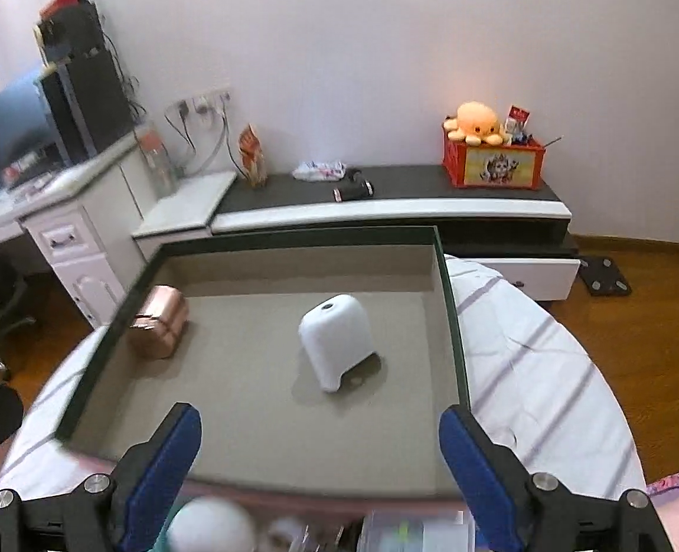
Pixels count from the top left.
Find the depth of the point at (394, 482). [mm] 203 millimetres
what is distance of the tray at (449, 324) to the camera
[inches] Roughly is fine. 10 inches
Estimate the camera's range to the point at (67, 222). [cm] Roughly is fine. 89 centimetres
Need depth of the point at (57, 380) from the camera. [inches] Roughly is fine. 12 inches
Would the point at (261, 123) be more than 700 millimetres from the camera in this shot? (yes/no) Yes
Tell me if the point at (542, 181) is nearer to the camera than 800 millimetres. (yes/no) No
